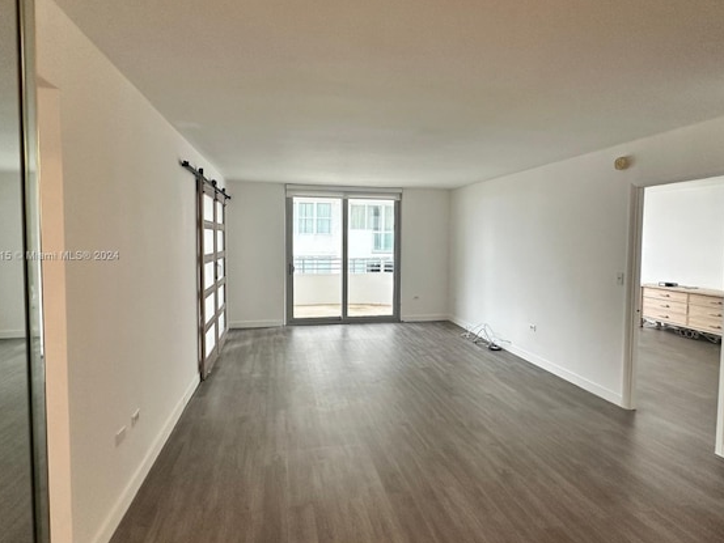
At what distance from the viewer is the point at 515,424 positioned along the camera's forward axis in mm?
3249

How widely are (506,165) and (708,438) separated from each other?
10.6 feet

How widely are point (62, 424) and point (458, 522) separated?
197cm

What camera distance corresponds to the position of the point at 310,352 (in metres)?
5.24

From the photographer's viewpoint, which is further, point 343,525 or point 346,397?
point 346,397

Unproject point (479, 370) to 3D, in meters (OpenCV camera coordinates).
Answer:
(1.40, 1.17, 4.58)

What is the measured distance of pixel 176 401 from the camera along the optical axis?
10.8 ft

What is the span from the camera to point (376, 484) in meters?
2.46

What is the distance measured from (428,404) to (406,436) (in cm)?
64

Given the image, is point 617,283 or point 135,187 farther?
point 617,283

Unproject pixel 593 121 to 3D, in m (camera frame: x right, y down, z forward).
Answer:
(1.74, -1.13, 2.80)

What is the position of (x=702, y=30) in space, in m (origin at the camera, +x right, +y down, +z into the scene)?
(1.43, -1.01, 1.54)

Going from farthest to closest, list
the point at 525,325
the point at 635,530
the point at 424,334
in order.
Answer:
the point at 424,334 > the point at 525,325 > the point at 635,530

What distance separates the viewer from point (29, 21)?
0.98 m

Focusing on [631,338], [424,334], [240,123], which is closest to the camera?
[240,123]

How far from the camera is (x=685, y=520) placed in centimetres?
214

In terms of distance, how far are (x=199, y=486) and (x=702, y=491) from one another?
3.11 metres

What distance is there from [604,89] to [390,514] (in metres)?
2.74

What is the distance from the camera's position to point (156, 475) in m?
2.55

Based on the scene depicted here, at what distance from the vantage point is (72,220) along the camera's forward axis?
1643mm

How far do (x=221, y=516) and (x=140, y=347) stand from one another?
1093 millimetres

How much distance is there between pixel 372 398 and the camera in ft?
12.3

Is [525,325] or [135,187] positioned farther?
[525,325]
